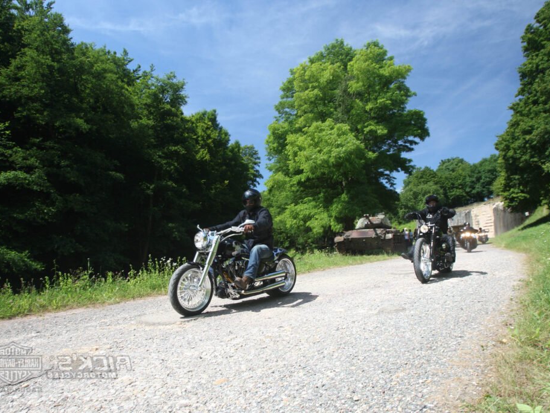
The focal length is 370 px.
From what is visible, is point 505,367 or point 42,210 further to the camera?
point 42,210

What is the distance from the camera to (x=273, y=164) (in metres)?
23.2

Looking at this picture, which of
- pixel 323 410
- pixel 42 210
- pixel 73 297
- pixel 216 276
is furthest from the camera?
pixel 42 210

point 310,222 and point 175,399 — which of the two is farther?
point 310,222

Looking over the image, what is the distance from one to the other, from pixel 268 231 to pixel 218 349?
2583 mm

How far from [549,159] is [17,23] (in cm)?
3211

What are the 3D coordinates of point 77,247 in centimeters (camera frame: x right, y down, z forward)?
(-912, 186, 1705)

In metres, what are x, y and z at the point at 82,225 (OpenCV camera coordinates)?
(-9.42, 0.94, 18.04)

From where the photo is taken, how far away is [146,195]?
978 inches

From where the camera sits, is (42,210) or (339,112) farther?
(339,112)

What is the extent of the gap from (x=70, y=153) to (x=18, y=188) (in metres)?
3.52

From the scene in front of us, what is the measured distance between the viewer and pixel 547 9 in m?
24.9

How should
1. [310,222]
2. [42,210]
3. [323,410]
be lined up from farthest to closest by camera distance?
1. [310,222]
2. [42,210]
3. [323,410]

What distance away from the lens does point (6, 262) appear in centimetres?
1384

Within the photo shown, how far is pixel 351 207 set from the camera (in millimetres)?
18661

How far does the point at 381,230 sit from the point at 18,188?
1678 cm

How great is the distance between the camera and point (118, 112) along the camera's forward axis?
2204 cm

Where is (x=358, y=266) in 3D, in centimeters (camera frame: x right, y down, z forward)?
(266, 189, 1184)

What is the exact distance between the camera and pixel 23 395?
257 centimetres

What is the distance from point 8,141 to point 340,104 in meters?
16.0

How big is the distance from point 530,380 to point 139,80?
2895cm

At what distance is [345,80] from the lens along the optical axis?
2082cm

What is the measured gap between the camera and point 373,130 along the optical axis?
19.9 metres
